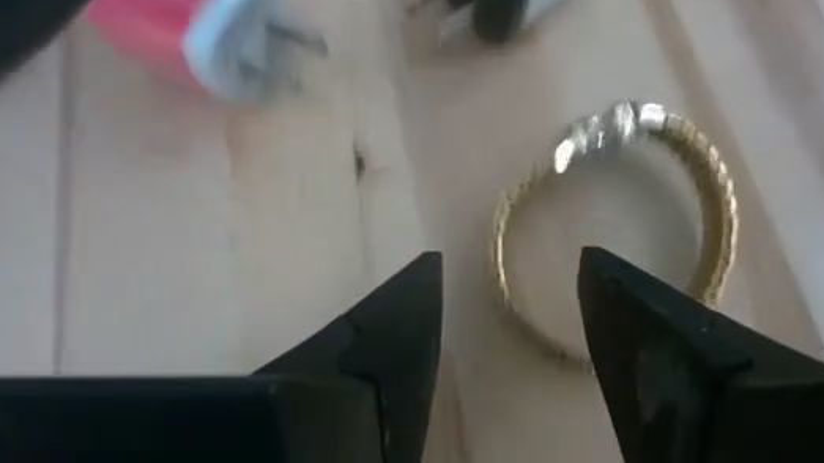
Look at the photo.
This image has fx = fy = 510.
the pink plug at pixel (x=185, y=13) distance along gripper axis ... 24 millimetres
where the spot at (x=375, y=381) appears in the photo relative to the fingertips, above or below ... Below
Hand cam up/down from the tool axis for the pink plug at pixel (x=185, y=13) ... Up
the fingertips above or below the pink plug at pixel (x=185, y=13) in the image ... Below
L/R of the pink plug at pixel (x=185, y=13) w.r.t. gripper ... Left
